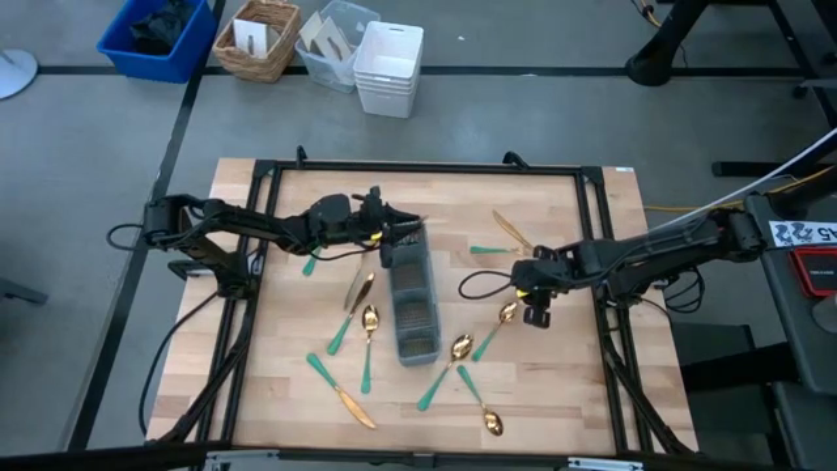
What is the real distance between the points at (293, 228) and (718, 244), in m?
0.751
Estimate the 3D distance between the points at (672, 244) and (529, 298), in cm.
30.9
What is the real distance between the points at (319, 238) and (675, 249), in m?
0.635
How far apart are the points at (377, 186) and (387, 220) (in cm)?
7.8
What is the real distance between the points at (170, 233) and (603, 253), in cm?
73.7
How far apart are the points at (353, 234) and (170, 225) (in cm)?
32.6
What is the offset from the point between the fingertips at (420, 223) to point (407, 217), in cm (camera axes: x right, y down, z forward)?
-2.9, -1.1, -0.4
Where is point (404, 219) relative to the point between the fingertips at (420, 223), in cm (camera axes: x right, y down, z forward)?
-3.4, -0.9, 0.1
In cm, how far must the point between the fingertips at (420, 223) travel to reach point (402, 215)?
4.4
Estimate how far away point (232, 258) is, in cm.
90.5
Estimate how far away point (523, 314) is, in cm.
87.8
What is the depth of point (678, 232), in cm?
70.0
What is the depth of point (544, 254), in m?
0.925
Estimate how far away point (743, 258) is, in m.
0.706
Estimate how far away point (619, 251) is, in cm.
73.0
